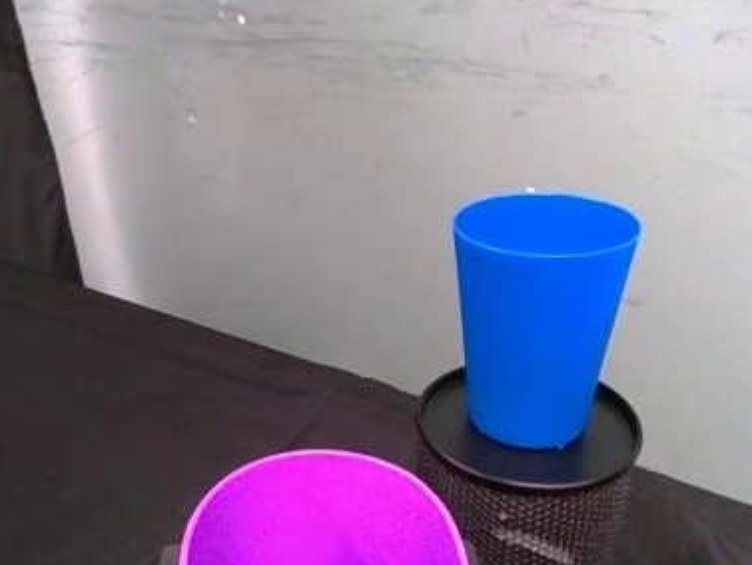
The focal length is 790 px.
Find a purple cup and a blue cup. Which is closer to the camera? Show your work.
Purple cup: at (324, 562), depth ≈ 16.8 cm
Blue cup: at (545, 260), depth ≈ 24.9 cm
Compare the depths: 16.8 < 24.9
Answer: purple cup
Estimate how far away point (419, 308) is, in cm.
82.8
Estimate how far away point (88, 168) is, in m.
1.057
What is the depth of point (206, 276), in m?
1.014
